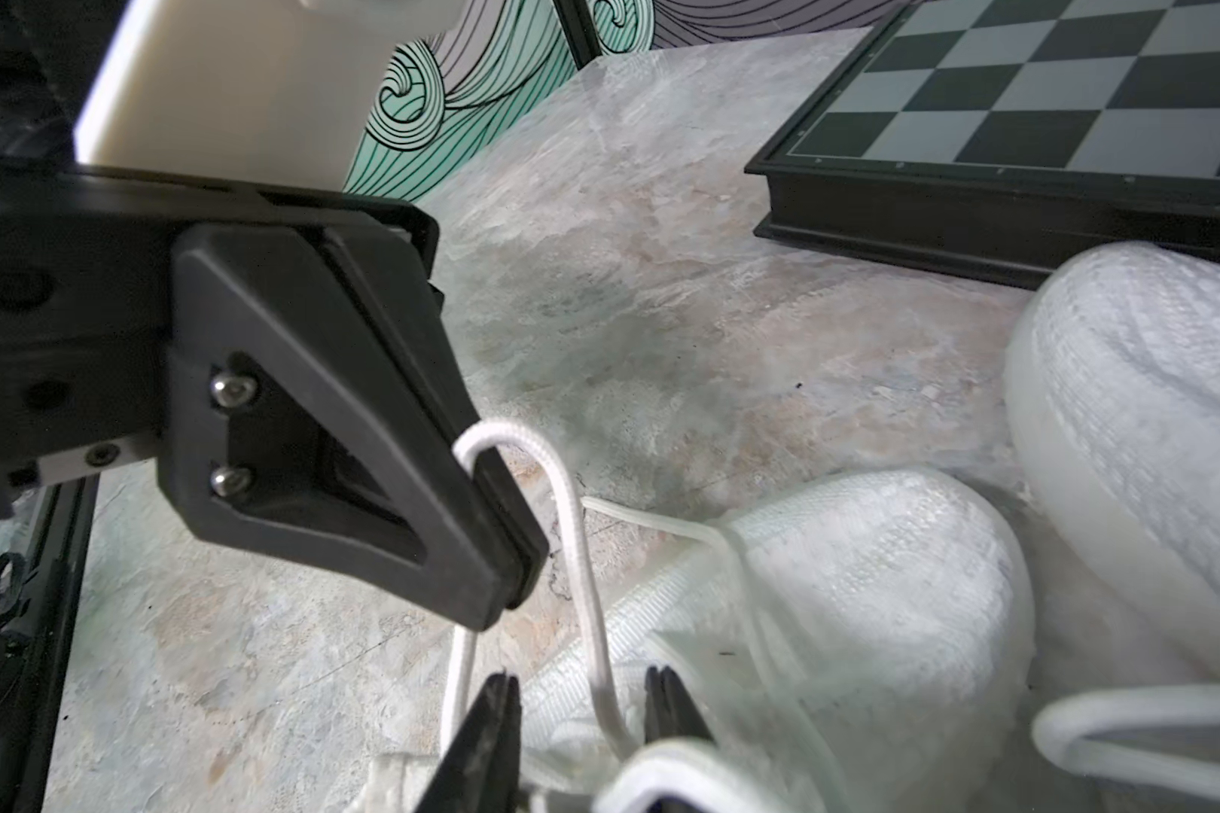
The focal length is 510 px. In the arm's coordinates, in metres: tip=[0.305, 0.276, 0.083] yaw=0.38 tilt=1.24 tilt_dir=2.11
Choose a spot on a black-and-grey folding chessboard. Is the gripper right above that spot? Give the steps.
Black-and-grey folding chessboard: pixel (1028, 126)
Spot straight below the gripper: (689, 778)
Offset right in the image ≈ 0.172 m
Offset up in the image ≈ 0.185 m
Image right, in the arm's axes = (cos(yaw), sin(yaw)) = (cos(0.38), sin(0.38)) = (0.929, 0.371)
Image up, in the arm's axes = (-sin(yaw), cos(yaw)) = (-0.371, 0.929)
Move = offset right · image right + offset up · image up = 0.172 · (0.929, 0.371) + 0.185 · (-0.371, 0.929) = (0.091, 0.236) m
Goal = tip + move = (0.305, 0.276) + (0.091, 0.236) = (0.396, 0.512) m
Distance to move = √(0.091² + 0.236²) = 0.253 m
Lined up (within 0.02 m)? 0.253 ≥ 0.02, so no
